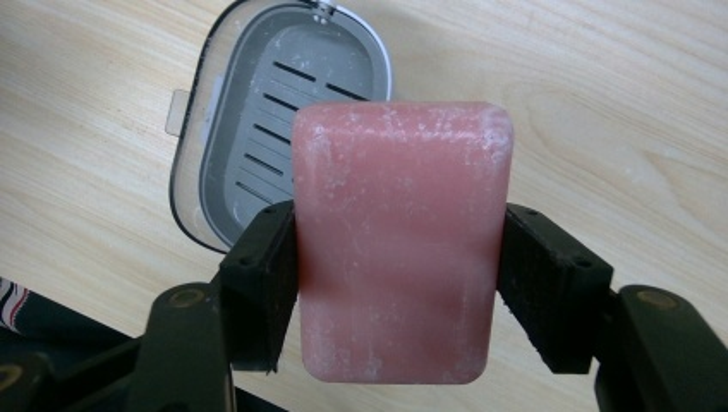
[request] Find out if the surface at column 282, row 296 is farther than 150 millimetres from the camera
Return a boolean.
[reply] False
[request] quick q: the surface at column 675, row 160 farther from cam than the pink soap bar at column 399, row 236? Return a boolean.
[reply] True
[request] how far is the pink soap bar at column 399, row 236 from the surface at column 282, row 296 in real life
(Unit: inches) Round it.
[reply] 1
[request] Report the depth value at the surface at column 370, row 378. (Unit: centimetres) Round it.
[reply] 9
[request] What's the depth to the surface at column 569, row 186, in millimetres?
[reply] 208
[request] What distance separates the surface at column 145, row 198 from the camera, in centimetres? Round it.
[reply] 24
